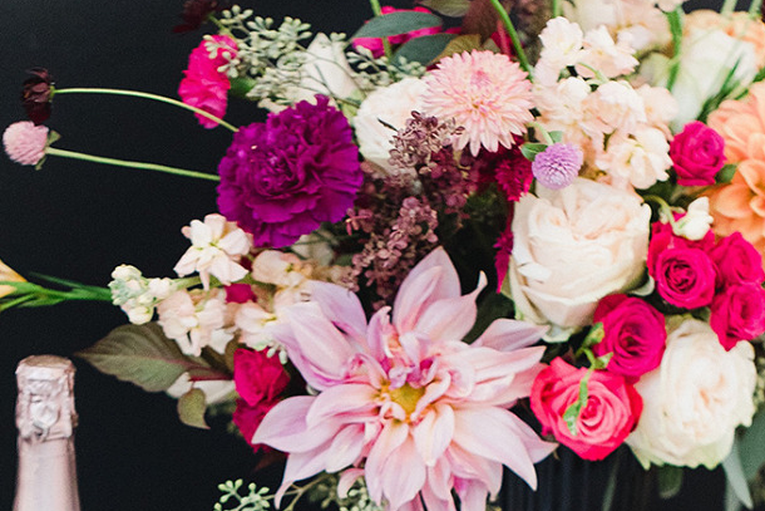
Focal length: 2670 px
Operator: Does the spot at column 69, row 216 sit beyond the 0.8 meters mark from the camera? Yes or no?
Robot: Yes
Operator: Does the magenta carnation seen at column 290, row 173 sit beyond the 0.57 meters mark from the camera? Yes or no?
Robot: Yes
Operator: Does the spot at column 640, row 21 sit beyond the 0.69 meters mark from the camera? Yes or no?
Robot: Yes
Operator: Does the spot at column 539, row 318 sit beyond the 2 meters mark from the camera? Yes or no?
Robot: No
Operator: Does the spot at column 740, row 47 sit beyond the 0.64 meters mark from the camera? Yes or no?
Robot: Yes
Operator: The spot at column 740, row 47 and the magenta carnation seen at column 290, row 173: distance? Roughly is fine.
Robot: Around 10 inches
